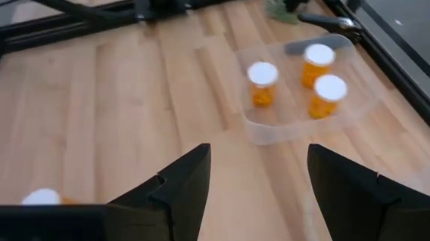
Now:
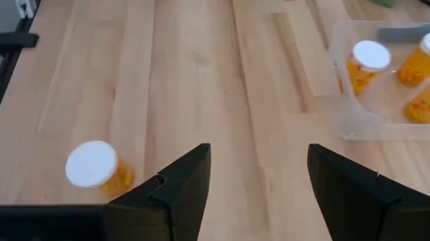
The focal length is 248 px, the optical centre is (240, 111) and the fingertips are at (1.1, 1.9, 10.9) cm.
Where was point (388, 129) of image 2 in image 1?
[295, 129]
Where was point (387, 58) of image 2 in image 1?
[276, 74]
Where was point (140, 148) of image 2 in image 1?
[89, 188]
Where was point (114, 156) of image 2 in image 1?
[57, 198]
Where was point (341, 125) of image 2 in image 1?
[253, 135]
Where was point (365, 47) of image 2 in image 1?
[257, 68]
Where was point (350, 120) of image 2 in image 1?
[255, 130]
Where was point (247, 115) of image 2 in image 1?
[178, 142]
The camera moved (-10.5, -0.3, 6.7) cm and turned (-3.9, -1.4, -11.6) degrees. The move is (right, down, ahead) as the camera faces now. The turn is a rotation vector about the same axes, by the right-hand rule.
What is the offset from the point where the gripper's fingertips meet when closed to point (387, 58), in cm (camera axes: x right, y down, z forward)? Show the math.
Same point in image 1: (276, 74)
Lens distortion: small
With the camera's turn undone = (276, 74) rotated by (3.9, 1.4, 11.6) degrees = (291, 65)
Parallax in x = 291 − 387 = -96 px
Pixels from centre = 291 − 240 = 51 px
Depth = (focal length × move right − pixels from centre × move ahead) ÷ parallax = (248 × (-10.5) − 51 × 6.7) ÷ (-96) = (-2604 − 341.7) ÷ (-96) = -2945.7 ÷ (-96) = 30.7 cm
Right of the camera ≈ 18.5 cm
Down from the camera ≈ -6.6 cm
Offset = (right, down, depth) − fingertips = (18.5, -6.6, 30.7) − (1.1, 1.9, 10.9) = (17.4, -8.5, 19.8) cm
If I closed now, would that point be between the fingertips? no
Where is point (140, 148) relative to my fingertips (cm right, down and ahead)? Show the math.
Same point in image 1: (89, 188)
Lens distortion: small
With the camera's turn undone = (89, 188) rotated by (3.9, 1.4, 11.6) degrees = (89, 139)
Parallax in x = 89 − 140 = -51 px
Pixels from centre = 89 − 240 = -151 px
Depth = (focal length × move right − pixels from centre × move ahead) ÷ parallax = (248 × (-10.5) − (-151) × 6.7) ÷ (-51) = (-2604 − (-1011.7)) ÷ (-51) = -1592.3 ÷ (-51) = 31.2 cm
Right of the camera = (x − centre x) × depth ÷ focal length = (140 − 240) × 31.2 ÷ 248 = -12.6 cm
Down from the camera = (y − centre y) × depth ÷ focal length = (148 − 111) × 31.2 ÷ 248 = 4.7 cm
Offset = (right, down, depth) − fingertips = (-12.6, 4.7, 31.2) − (1.1, 1.9, 10.9) = (-13.7, 2.8, 20.3) cm
If I closed now, would that point be between the fingertips? no
